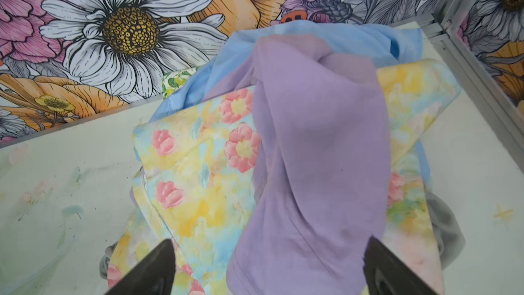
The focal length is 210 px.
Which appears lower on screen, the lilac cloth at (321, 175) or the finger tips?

the finger tips

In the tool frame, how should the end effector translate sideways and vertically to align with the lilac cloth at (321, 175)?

right 2.0 inches, down 1.5 inches

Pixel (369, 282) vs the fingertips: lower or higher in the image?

lower

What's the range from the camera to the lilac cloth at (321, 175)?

7.8 inches

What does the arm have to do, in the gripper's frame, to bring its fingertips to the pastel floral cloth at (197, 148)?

left 3.1 inches, down 1.5 inches, forward 5.7 inches

